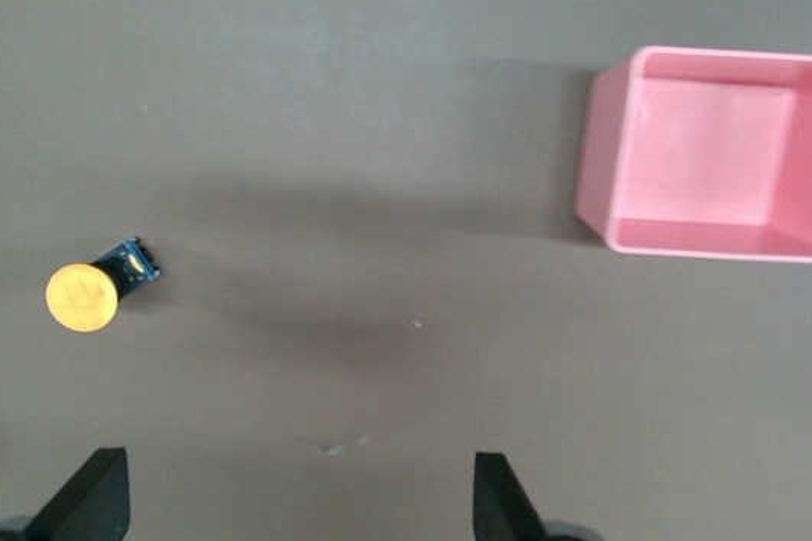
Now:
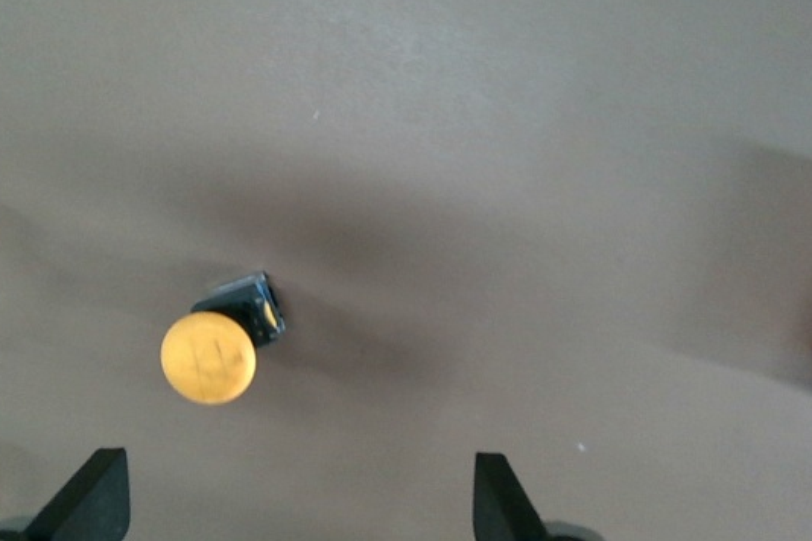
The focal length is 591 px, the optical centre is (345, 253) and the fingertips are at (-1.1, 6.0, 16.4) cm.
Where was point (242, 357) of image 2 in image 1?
[103, 291]
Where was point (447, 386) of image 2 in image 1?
[301, 298]
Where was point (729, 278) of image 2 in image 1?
[493, 168]
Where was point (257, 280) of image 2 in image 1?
[126, 241]
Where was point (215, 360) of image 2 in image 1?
[84, 297]
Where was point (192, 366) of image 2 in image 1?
[69, 305]
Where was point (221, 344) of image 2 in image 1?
[86, 284]
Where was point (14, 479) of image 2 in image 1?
out of view
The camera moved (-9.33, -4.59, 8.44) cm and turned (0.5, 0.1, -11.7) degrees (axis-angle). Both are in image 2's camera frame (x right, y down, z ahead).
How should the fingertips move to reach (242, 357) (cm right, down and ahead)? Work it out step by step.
Same point in image 1: (103, 291)
Lens distortion: small
Without the rotation = (103, 291) rotated by (-0.5, -0.1, 11.7) degrees = (99, 246)
Shift in x = 99 - 242 = -143 px
Pixels from centre = 99 - 345 = -246 px
Depth = (focal length · move right - pixels from centre · move ahead) / shift = (591 · (-9.33) - (-246) · 8.44) / (-143) = (-5514.03 - (-2076.24)) / (-143) = -3437.79 / (-143) = 24.0 cm
Right of the camera = (x - centre x) · depth / focal length = (242 - 345) · 24.0 / 591 = -4.2 cm
Down from the camera = (y - centre y) · depth / focal length = (357 - 253) · 24.0 / 591 = 4.2 cm
From the fingertips = (right, down, depth) - fingertips = (-4.2, 4.2, 24.0) - (-1.1, 6.0, 16.4) = (-3.1, -1.8, 7.6) cm
If I closed now, would that point be between the fingertips? no
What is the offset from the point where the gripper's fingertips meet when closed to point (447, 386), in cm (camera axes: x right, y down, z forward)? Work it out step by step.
Same point in image 1: (301, 298)
Lens distortion: small
Without the rotation = (301, 298) rotated by (-0.5, -0.1, 11.7) degrees = (291, 293)
Shift in x = 291 - 447 = -156 px
Pixels from centre = 291 - 345 = -54 px
Depth = (focal length · move right - pixels from centre · move ahead) / shift = (591 · (-9.33) - (-54) · 8.44) / (-156) = (-5514.03 - (-455.76)) / (-156) = -5058.27 / (-156) = 32.4 cm
Right of the camera = (x - centre x) · depth / focal length = (447 - 345) · 32.4 / 591 = 5.6 cm
Down from the camera = (y - centre y) · depth / focal length = (386 - 253) · 32.4 / 591 = 7.3 cm
From the fingertips = (right, down, depth) - fingertips = (5.6, 7.3, 32.4) - (-1.1, 6.0, 16.4) = (6.7, 1.3, 16.0) cm
If I closed now, would that point be between the fingertips? no
